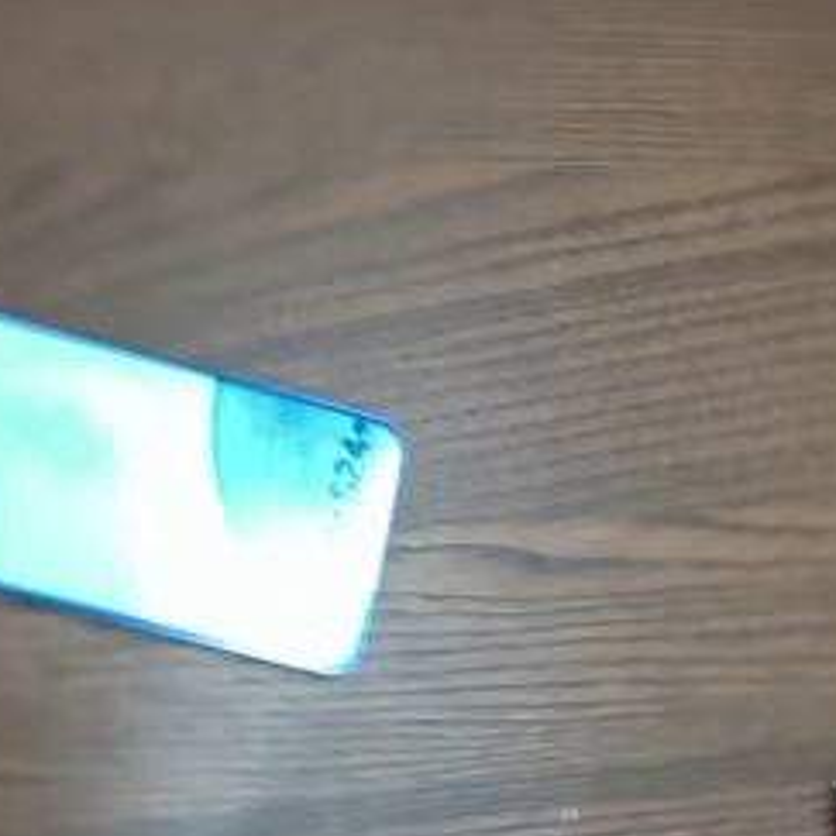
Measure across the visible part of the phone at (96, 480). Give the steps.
Actual span ≈ 7.3 cm
Opposite edges: (64, 608), (130, 352)
Apparent span = √((130 − 64)² + (608 − 352)²) = 264 px
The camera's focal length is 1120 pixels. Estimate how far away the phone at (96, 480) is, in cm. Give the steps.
Distance = focal length × actual span / apparent span = 1120 × 7.3 / 264 = 31.0 cm
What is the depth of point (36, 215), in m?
0.33
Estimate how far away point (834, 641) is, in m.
0.35
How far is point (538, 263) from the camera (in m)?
0.36
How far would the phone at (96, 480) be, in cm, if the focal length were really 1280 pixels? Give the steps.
Distance = focal length × actual span / apparent span = 1280 × 7.3 / 264 = 35.4 cm
